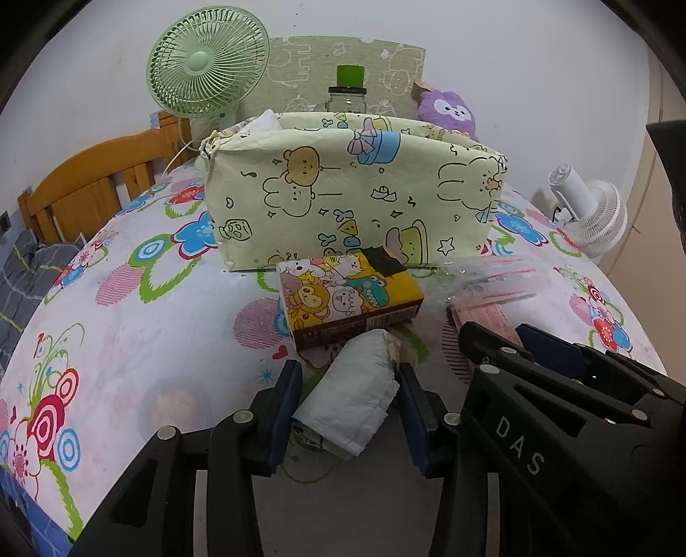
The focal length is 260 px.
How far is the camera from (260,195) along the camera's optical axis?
0.137m

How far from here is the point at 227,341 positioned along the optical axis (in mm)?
139

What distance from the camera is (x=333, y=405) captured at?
0.094 m

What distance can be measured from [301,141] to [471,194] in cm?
11.0

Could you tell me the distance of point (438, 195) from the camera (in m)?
0.147

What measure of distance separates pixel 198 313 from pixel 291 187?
9.8 centimetres

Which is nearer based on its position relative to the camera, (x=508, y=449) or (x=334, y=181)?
(x=508, y=449)

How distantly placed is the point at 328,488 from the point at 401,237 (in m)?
0.151

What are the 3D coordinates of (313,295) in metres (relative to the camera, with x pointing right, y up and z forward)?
(-0.016, 0.002, 0.133)

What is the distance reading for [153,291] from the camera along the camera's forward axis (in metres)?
0.164

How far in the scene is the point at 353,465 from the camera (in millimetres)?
96

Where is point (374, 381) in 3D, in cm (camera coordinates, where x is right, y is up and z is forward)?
(1.1, -3.2, 10.0)

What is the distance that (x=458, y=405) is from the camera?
0.117 m

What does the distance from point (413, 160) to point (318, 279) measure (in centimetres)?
8.7

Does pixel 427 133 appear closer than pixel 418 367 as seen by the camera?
No

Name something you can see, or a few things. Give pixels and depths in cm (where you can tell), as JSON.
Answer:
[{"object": "open pale-yellow cartoon fabric bag", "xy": [356, 193], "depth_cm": 14.4}, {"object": "table", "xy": [128, 342], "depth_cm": 12.9}, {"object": "wooden headboard", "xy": [85, 188]}, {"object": "soft white folded pack", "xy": [356, 398], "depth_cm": 9.6}, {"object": "green fan", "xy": [207, 64]}, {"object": "yellow cartoon tissue pack", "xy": [347, 300], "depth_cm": 13.3}]

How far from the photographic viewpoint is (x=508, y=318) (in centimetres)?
16.2
